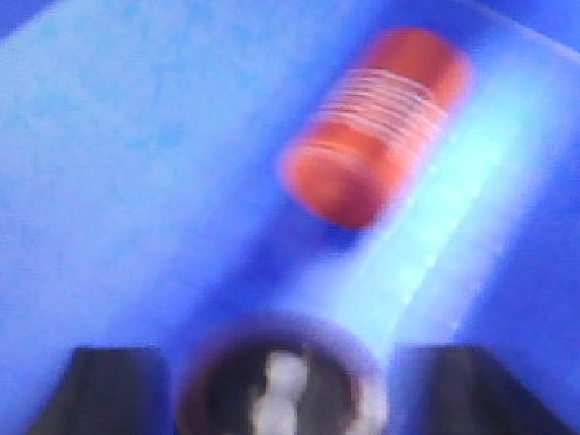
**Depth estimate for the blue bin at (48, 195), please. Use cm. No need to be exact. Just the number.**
33

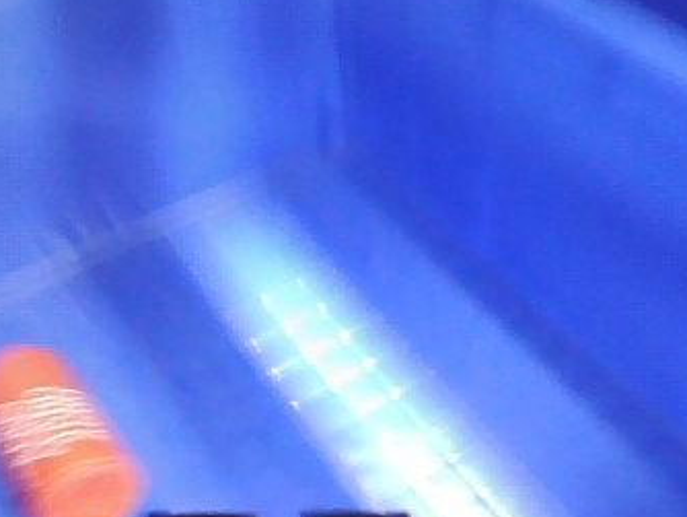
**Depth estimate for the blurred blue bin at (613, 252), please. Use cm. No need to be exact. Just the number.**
43

